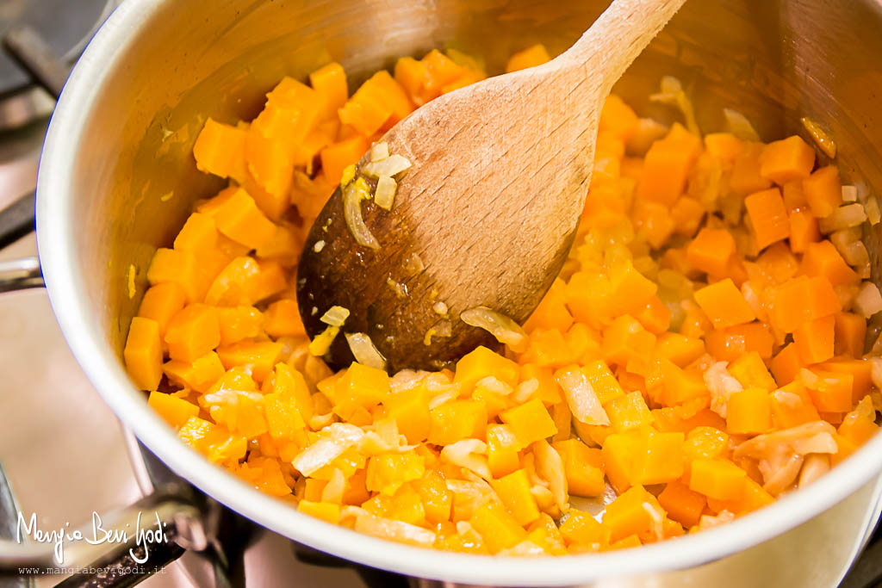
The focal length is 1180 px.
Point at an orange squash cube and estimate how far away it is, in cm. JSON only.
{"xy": [724, 304], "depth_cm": 31.4}
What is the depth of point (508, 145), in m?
0.29
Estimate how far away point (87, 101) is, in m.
0.26
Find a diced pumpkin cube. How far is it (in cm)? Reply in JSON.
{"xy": [144, 353], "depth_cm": 27.9}
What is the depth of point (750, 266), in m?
0.33
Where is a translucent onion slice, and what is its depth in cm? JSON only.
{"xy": [394, 530], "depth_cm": 25.5}
